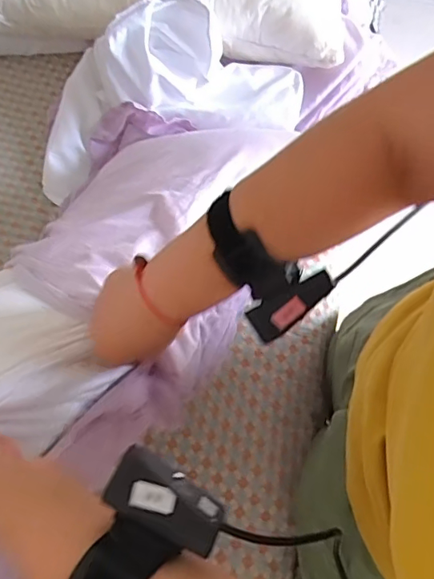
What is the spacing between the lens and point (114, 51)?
28.20 inches

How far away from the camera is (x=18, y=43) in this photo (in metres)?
0.90

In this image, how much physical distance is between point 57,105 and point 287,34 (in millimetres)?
421

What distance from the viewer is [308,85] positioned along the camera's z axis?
83.8 centimetres

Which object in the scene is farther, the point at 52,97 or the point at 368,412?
the point at 52,97

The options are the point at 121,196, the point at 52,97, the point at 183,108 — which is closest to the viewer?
the point at 121,196

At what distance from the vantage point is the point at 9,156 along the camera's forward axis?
865mm

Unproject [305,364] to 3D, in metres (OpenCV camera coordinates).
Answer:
(0.131, 0.109, 0.757)

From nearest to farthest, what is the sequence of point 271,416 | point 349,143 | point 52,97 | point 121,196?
point 349,143, point 121,196, point 271,416, point 52,97

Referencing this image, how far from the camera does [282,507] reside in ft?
2.22

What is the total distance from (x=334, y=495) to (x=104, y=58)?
2.139 feet

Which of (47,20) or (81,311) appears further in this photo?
(47,20)

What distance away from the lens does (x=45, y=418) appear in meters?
0.43

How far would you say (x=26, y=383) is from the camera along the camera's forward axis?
0.40m

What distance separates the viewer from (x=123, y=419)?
45.8 cm

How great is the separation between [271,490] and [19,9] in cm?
84.5

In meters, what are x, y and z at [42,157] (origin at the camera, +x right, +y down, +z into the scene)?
(-0.305, -0.232, 0.867)

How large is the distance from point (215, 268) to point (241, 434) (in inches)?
16.01

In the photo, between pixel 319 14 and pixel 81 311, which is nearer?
pixel 81 311

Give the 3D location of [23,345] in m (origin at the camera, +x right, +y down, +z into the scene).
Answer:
(-0.161, 0.046, 0.430)

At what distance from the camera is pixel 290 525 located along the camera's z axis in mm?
662

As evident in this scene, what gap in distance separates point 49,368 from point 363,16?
2.904ft

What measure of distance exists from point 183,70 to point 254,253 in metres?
0.57
